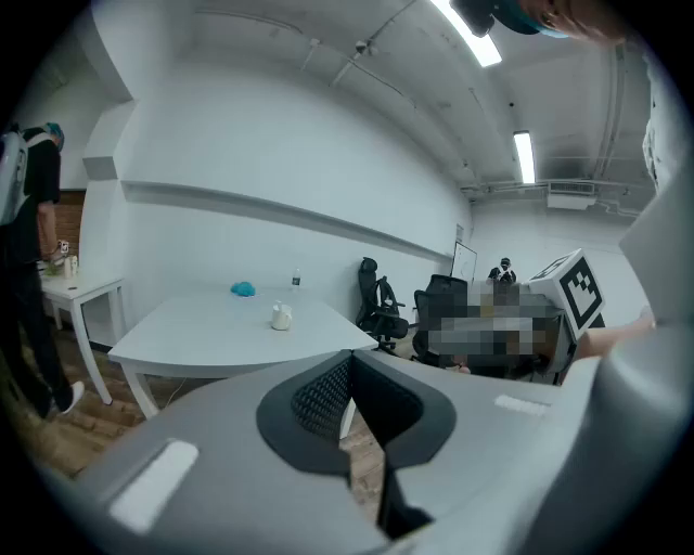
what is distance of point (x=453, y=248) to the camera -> around 2.93 m
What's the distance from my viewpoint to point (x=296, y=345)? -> around 0.57 m
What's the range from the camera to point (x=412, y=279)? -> around 2.49 m
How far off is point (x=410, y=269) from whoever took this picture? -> around 2.42 m
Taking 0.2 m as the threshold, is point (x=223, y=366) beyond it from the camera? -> yes
